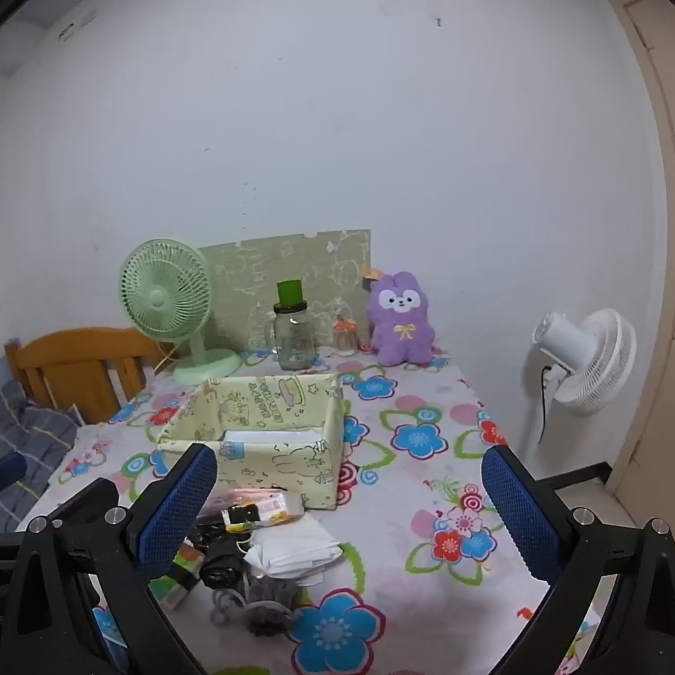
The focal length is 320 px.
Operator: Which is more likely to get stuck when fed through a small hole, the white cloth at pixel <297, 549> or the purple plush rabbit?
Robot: The purple plush rabbit
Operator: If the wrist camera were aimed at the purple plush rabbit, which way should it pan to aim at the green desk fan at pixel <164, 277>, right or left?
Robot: Left
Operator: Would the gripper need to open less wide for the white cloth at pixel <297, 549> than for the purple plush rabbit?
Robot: Yes
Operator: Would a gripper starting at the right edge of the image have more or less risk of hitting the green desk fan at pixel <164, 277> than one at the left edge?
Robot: Less
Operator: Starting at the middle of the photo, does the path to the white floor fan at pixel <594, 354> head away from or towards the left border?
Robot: Away from
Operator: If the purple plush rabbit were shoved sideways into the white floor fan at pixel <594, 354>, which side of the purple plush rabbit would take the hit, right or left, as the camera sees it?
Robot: Right
